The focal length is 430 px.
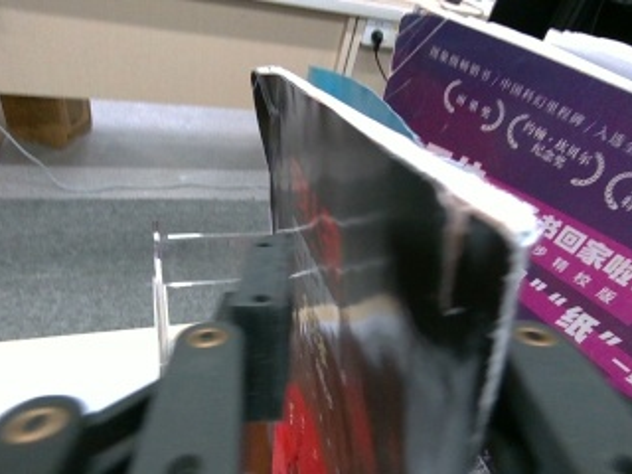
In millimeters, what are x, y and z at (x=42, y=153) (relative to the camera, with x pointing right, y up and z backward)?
(-1022, 314, -1580)

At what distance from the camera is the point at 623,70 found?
0.192m

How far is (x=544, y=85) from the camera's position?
159 millimetres

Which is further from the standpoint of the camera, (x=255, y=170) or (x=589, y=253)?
(x=255, y=170)

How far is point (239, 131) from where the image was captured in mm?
2052

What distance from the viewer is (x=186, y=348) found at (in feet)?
0.231

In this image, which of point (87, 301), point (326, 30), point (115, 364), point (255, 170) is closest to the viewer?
point (115, 364)

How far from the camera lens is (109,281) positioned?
1201 mm

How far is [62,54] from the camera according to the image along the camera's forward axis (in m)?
1.195

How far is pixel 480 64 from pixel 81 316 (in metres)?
1.171

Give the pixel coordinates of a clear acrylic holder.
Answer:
(190,267)

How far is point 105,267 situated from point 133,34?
26.55 inches

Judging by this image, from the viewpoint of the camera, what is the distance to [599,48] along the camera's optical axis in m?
0.206

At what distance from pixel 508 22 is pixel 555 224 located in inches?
47.09

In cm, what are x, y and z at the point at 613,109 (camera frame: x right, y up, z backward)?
(10.0, 4.3, -14.4)

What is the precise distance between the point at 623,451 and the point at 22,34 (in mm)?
1480

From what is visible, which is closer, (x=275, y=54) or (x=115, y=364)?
(x=115, y=364)

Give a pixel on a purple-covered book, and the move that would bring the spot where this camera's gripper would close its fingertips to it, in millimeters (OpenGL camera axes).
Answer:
(575, 168), offset (87, 33, -44)

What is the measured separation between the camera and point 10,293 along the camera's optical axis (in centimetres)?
109.9
